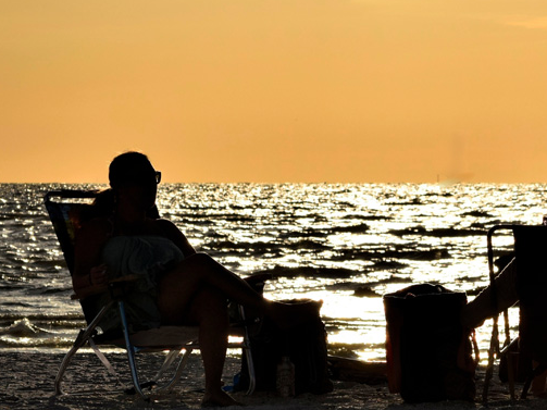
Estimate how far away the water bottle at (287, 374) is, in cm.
1435.9
